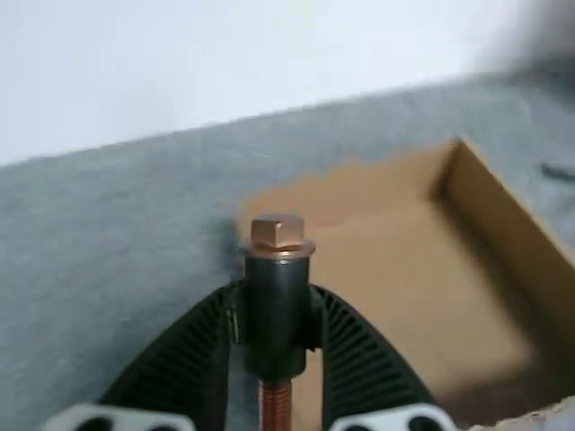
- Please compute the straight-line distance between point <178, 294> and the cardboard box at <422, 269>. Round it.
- ~17 centimeters
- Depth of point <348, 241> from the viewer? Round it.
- ~29 centimeters
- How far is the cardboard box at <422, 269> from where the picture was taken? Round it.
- ~26 centimeters
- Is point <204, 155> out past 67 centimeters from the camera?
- No
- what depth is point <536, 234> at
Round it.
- ~22 centimeters
